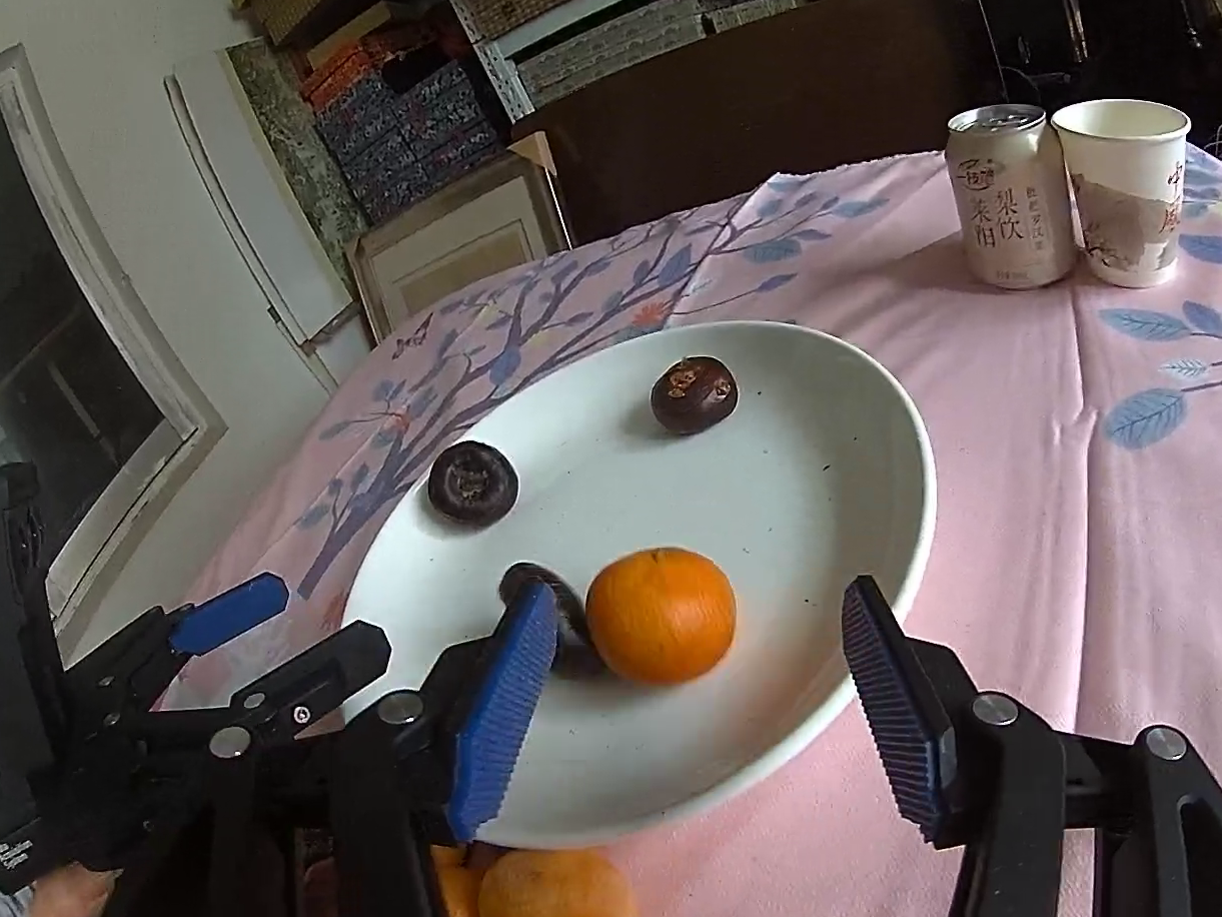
### If the robot grabbed the large orange at (x=661, y=611) when it meant to grab the paper cup, did it err to the right or left?
Left

### If the paper cup were shoved sideways into the large orange at (x=661, y=611), which side of the paper cup would take the hit, right or left, as the camera sees it?
Left

### If this photo were mirrored left to right, would the part of the white plate at (x=811, y=490) end up on the left half?
Yes

